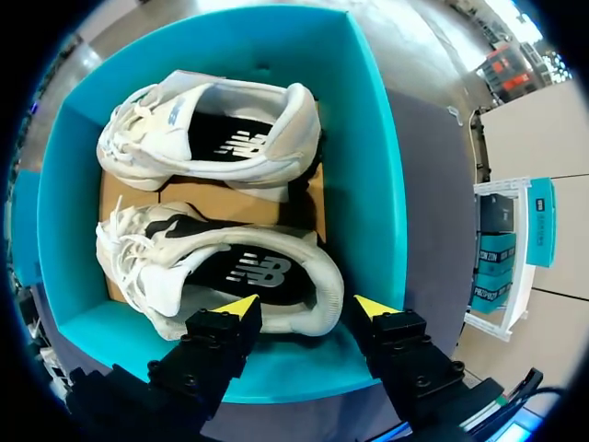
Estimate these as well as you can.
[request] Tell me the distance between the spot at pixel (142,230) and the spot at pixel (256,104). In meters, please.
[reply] 0.155
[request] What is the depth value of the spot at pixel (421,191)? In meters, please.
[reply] 0.254
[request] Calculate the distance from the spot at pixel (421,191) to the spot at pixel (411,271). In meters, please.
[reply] 0.120
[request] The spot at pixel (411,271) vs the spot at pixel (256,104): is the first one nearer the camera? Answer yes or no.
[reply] no
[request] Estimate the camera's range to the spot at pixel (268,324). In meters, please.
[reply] 0.125
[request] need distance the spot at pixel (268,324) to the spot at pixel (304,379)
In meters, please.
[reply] 0.048
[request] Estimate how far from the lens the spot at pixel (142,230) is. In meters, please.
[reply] 0.129
